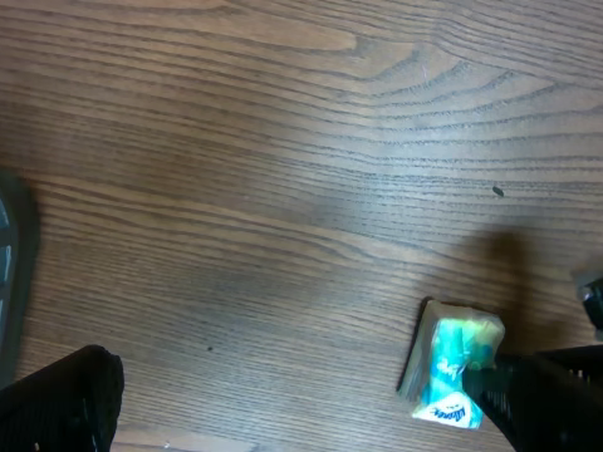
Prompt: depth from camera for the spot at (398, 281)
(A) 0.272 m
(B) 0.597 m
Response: (A) 0.272 m

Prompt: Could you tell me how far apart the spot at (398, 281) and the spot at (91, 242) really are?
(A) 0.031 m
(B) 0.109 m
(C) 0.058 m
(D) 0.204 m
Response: (D) 0.204 m

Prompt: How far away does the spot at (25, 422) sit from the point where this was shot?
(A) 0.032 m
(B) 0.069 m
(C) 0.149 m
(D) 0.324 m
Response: (B) 0.069 m

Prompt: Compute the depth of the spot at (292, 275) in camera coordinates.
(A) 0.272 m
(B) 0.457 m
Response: (A) 0.272 m

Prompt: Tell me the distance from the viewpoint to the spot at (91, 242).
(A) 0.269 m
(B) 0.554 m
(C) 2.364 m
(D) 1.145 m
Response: (A) 0.269 m

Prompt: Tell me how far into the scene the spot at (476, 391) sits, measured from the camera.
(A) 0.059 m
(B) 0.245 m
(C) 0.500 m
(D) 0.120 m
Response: (B) 0.245 m

